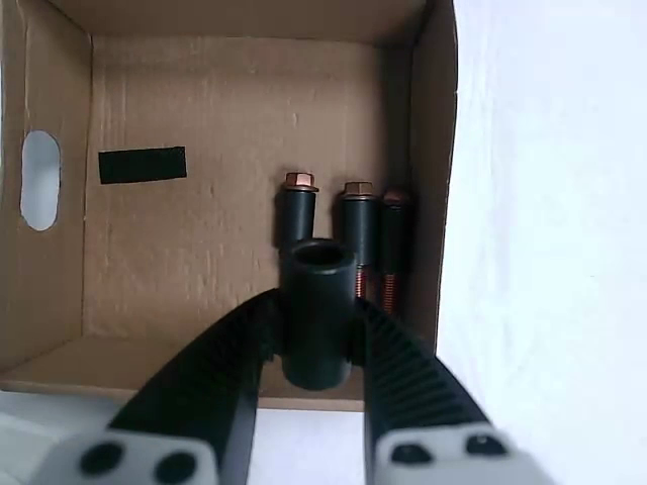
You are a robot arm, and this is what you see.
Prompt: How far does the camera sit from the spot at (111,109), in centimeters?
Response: 24.9

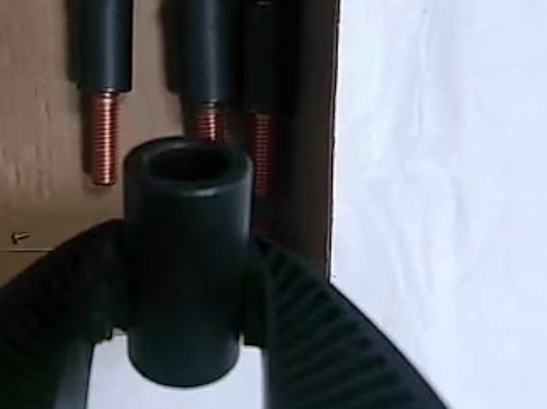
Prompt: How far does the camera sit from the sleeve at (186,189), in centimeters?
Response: 11.9

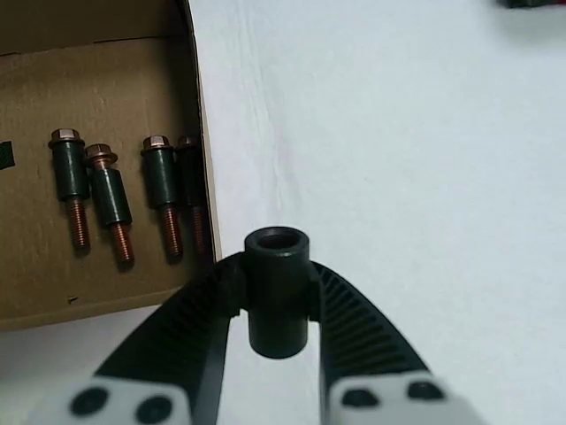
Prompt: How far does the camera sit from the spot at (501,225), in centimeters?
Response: 25.1

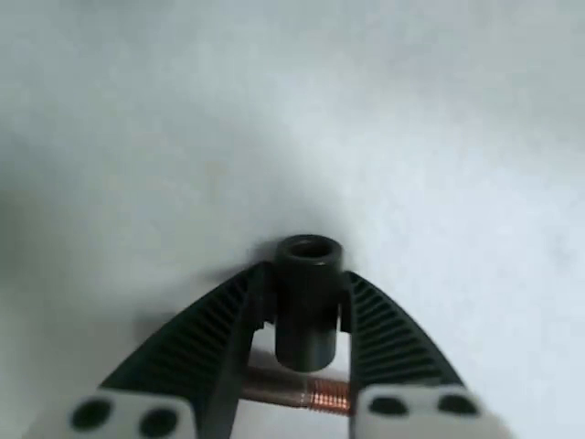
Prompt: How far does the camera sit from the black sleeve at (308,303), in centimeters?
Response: 11.8

